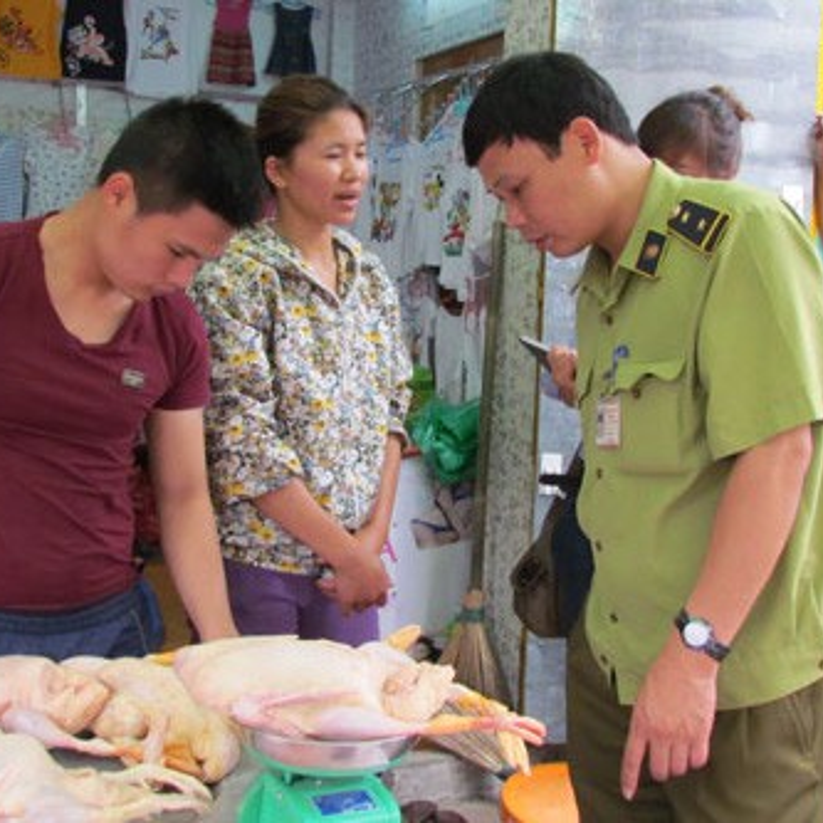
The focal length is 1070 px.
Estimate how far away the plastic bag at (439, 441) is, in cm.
390.8
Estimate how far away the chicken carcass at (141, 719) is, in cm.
132.0
